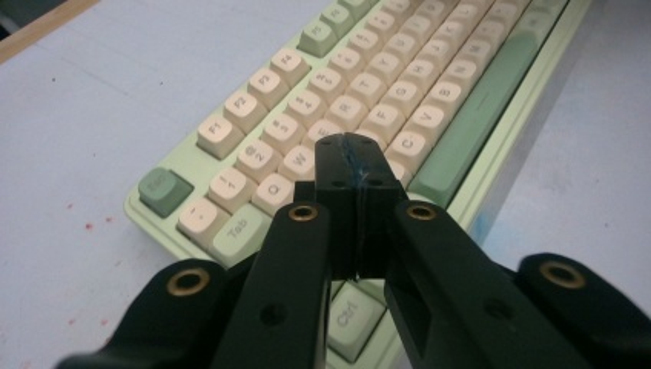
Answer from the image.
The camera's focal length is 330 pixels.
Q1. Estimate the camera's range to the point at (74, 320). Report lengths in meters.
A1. 0.162 m

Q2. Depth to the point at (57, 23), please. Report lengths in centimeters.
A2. 35.6 cm

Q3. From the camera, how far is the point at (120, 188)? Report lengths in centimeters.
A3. 20.3 cm

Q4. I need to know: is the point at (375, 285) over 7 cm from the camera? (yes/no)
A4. yes

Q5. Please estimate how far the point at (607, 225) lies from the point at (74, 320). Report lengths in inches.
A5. 10.1 in

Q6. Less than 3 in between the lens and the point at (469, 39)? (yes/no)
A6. no

